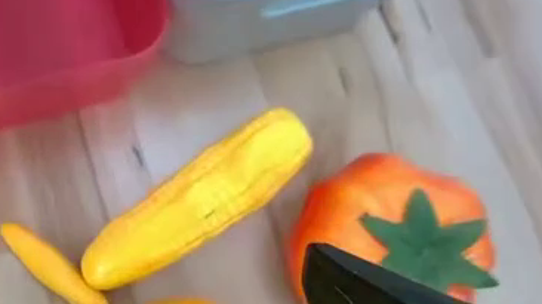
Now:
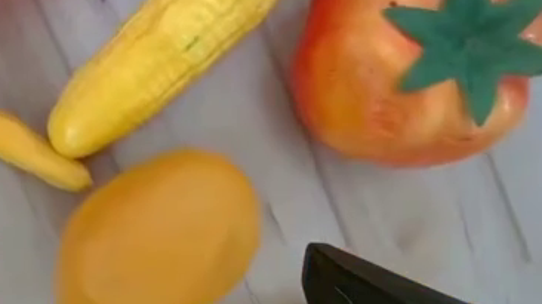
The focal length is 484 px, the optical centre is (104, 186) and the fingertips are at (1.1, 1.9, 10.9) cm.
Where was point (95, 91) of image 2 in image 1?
[126, 239]
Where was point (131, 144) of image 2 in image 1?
[148, 284]
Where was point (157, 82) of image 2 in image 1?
[177, 240]
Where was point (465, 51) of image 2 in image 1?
[422, 257]
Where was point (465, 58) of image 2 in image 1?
[421, 263]
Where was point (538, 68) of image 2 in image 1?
[477, 284]
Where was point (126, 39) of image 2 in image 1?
[157, 202]
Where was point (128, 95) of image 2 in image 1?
[152, 247]
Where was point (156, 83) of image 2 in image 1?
[176, 241]
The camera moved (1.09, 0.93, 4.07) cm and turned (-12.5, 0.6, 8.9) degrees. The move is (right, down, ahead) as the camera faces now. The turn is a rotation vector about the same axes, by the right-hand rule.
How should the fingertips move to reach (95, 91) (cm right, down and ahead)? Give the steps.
Same point in image 1: (126, 239)
Lens distortion: small
Without the rotation = (126, 239) rotated by (12.5, -0.6, -8.9) degrees = (121, 130)
Disparity in y = 130 - 91 = 39 px
Pixels from centre = 130 - 186 = -56 px
Depth = (focal length · move down - pixels from centre · move ahead) / disparity = (484 · 0.93 - (-56) · 4.07) / 39 = (450.12 - (-227.92)) / 39 = 678.04 / 39 = 17.4 cm
Right of the camera = (x - centre x) · depth / focal length = (95 - 104) · 17.4 / 484 = -0.3 cm
Down from the camera = (y - centre y) · depth / focal length = (91 - 186) · 17.4 / 484 = -3.4 cm
From the fingertips = (right, down, depth) - fingertips = (-0.3, -3.4, 17.4) - (1.1, 1.9, 10.9) = (-1.4, -5.3, 6.5) cm
Between the fingers? no
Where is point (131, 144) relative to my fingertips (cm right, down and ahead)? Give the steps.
Same point in image 1: (148, 284)
Lens distortion: small
Without the rotation = (148, 284) rotated by (12.5, -0.6, -8.9) degrees = (148, 170)
Disparity in y = 170 - 144 = 26 px
Pixels from centre = 170 - 186 = -16 px
Depth = (focal length · move down - pixels from centre · move ahead) / disparity = (484 · 0.93 - (-16) · 4.07) / 26 = (450.12 - (-65.12)) / 26 = 515.24 / 26 = 19.8 cm
Right of the camera = (x - centre x) · depth / focal length = (131 - 104) · 19.8 / 484 = 1.1 cm
Down from the camera = (y - centre y) · depth / focal length = (144 - 186) · 19.8 / 484 = -1.7 cm
From the fingertips = (right, down, depth) - fingertips = (1.1, -1.7, 19.8) - (1.1, 1.9, 10.9) = (0.0, -3.6, 8.9) cm
Between the fingers? no
